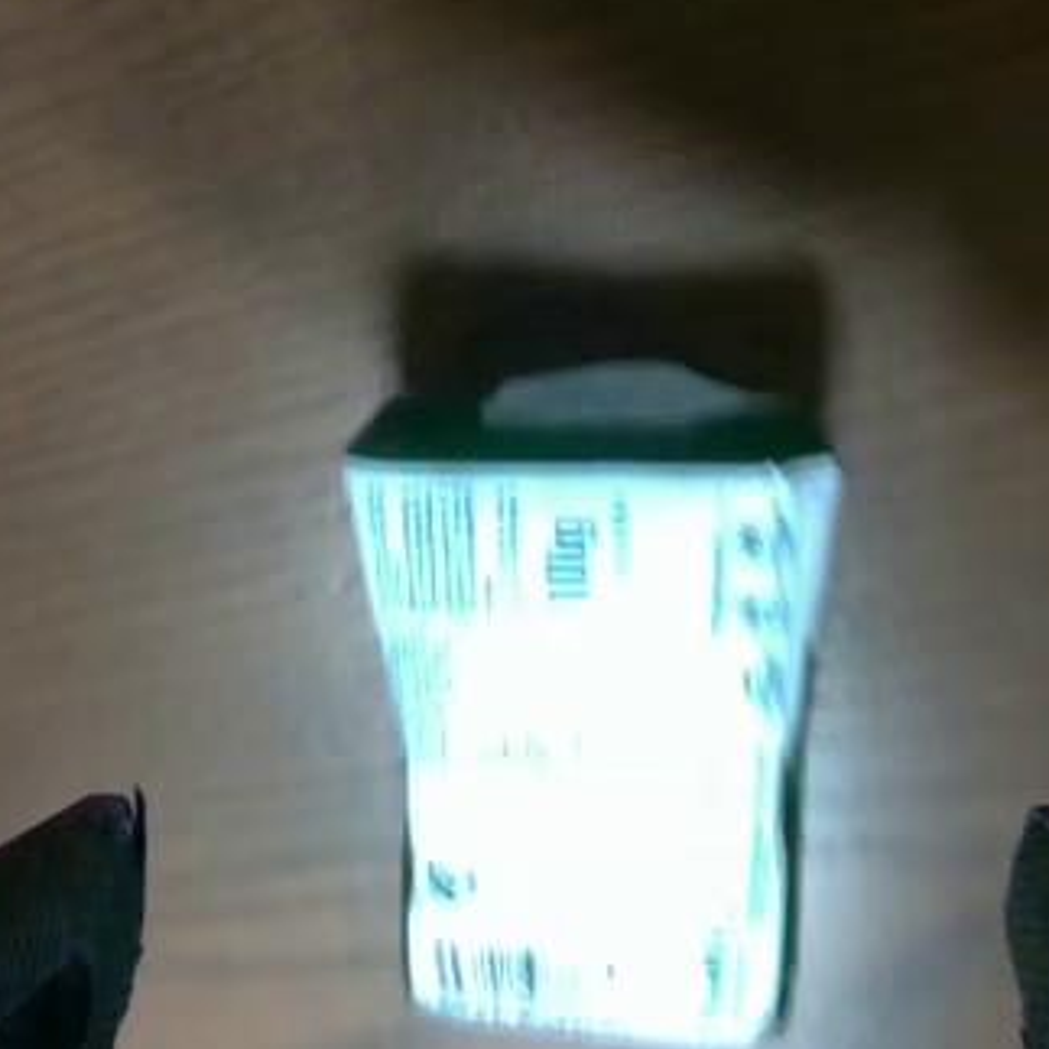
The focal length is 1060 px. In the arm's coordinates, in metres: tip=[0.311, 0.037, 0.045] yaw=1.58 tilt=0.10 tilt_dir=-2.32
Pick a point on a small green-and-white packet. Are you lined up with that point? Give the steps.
Small green-and-white packet: pixel (589, 722)
Spot straight below the gripper: (591, 714)
Gap right in the picture ≈ 0.000 m
Gap up in the picture ≈ -0.002 m
Picture right, in the arm's axes = (cos(yaw), sin(yaw)) = (cos(1.58), sin(1.58)) = (-0.009, 1.000)
Picture up, in the arm's axes = (-sin(yaw), cos(yaw)) = (-1.000, -0.009)
Move = gap right · picture right + gap up · picture up = 0.000 · (-0.009, 1.000) + (-0.002) · (-1.000, -0.009) = (0.002, 0.000) m
Target = tip + move = (0.311, 0.037) + (0.002, 0.000) = (0.313, 0.037) m
Distance to move = √(0.002² + 0.000²) = 0.002 m
Lined up (within 0.02 m)? 0.002 < 0.02, so yes
